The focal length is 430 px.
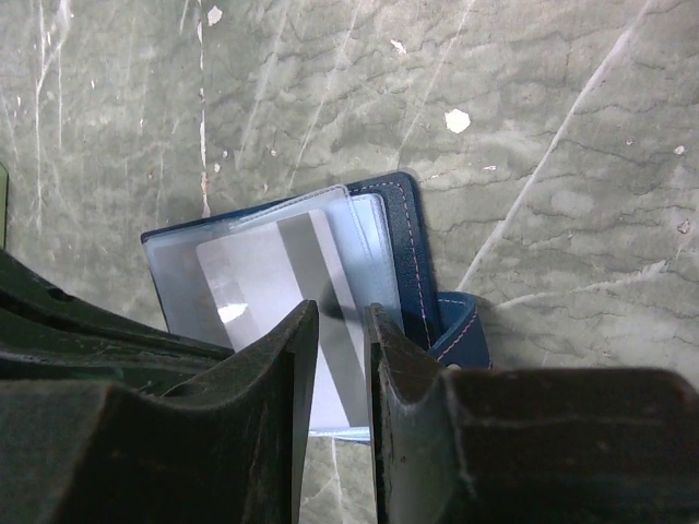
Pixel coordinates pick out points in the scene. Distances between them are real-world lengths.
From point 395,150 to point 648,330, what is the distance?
0.088 m

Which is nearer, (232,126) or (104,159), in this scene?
(232,126)

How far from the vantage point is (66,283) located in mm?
314

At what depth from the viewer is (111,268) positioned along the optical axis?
26.7 centimetres

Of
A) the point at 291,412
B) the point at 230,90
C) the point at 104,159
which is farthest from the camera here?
the point at 104,159

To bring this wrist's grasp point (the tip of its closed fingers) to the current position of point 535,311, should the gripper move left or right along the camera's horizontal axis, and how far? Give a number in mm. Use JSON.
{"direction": "right", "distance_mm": 56}

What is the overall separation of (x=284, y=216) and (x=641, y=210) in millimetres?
115

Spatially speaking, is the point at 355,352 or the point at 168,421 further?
the point at 355,352

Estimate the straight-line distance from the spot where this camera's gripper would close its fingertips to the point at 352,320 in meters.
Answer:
0.008

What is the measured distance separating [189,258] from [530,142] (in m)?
0.156

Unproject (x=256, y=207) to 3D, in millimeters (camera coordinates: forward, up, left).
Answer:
(176, 21, 42)

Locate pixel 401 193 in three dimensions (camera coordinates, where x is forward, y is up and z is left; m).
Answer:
(0.139, 0.021, -0.014)

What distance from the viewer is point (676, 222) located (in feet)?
0.336

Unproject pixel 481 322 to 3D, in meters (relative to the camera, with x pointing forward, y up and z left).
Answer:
(0.137, -0.020, -0.039)

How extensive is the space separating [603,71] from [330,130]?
85 millimetres

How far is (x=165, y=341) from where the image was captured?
0.164 meters

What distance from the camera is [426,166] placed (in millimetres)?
135

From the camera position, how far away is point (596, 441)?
30 millimetres

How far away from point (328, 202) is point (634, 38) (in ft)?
0.317

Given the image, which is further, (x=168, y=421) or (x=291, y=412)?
(x=291, y=412)

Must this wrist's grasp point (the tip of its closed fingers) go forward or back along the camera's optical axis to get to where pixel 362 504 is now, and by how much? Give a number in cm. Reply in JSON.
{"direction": "forward", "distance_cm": 4.0}

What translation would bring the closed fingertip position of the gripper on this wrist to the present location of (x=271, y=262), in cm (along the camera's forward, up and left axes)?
(2.0, 1.5, 3.1)

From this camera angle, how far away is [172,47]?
188 mm

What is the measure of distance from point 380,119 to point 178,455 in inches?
4.70

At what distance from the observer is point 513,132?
118 millimetres

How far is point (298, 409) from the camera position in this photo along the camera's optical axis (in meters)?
0.103

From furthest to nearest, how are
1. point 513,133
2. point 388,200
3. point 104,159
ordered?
point 104,159, point 388,200, point 513,133
